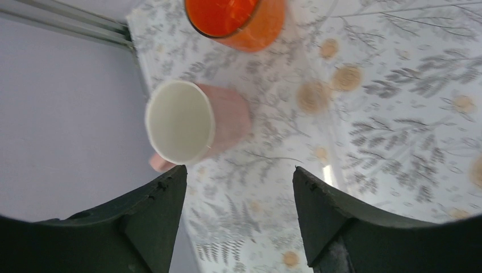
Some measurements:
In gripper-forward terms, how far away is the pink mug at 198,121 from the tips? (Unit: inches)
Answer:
Roughly 3.4 inches.
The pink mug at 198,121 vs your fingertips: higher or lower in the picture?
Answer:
In the picture, the pink mug at 198,121 appears higher than the fingertips.
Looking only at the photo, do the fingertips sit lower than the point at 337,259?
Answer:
No.
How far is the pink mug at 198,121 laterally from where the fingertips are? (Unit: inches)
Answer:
It's 1.6 inches left.
